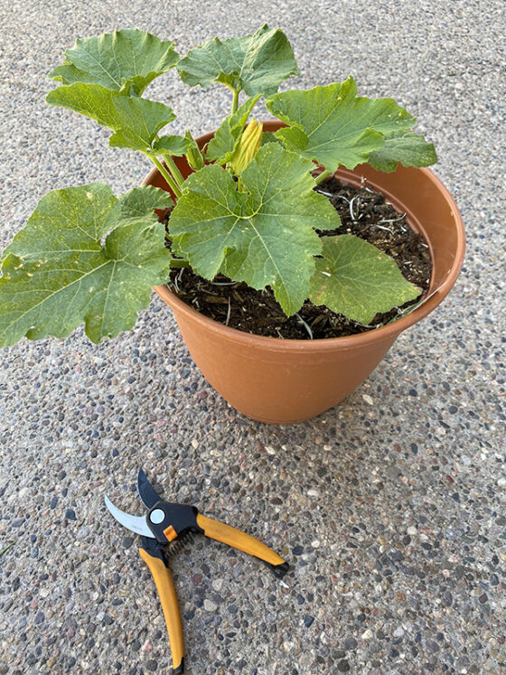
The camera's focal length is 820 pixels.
* **the green leaf at (256, 224) real width:** 17.3 centimeters
* **closest between the green leaf at (256, 224) and the yellow handle at (238, 539):** the green leaf
* **the yellow handle at (238, 539) real width:** 2.2 centimeters
* **the yellow handle at (238, 539) estimated length:** 12.4 centimeters
